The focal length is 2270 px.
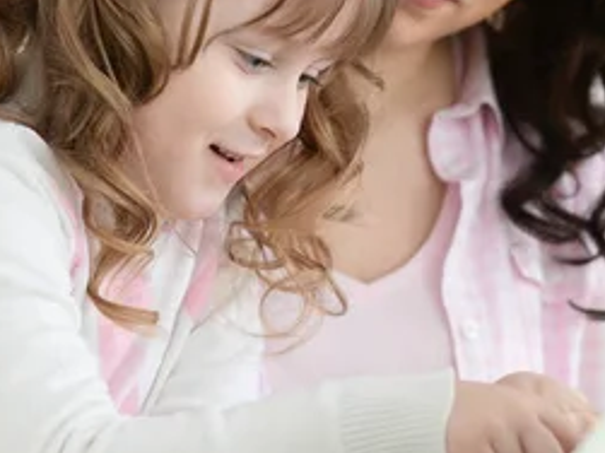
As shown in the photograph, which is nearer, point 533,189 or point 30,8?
point 30,8

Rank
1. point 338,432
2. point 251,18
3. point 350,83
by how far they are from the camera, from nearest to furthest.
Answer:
point 338,432, point 251,18, point 350,83

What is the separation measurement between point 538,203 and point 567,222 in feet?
0.08

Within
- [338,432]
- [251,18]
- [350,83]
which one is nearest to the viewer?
[338,432]

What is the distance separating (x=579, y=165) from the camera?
164cm

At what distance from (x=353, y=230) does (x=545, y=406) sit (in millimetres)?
685

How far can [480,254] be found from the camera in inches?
63.5

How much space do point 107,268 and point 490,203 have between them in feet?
1.78

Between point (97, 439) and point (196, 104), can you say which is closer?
point (97, 439)

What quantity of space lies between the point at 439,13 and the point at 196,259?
31cm

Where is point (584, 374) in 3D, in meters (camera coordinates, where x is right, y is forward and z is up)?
(0.20, 1.64, -0.11)

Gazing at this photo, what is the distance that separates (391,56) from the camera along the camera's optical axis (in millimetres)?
1628

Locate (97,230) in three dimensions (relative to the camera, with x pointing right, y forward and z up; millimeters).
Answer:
(-100, 1122, -2)

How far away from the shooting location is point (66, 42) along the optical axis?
1.15 metres

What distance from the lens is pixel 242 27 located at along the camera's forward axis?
1.14 m

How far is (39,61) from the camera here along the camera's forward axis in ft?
3.86

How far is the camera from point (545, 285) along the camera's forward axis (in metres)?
1.63

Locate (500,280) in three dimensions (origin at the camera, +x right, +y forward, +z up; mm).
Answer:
(140, 1603, -38)

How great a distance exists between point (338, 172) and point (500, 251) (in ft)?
0.94

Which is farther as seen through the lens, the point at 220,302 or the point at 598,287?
the point at 598,287

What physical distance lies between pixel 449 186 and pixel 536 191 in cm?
6

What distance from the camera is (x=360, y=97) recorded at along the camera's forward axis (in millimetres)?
1414

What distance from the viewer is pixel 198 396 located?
4.09ft
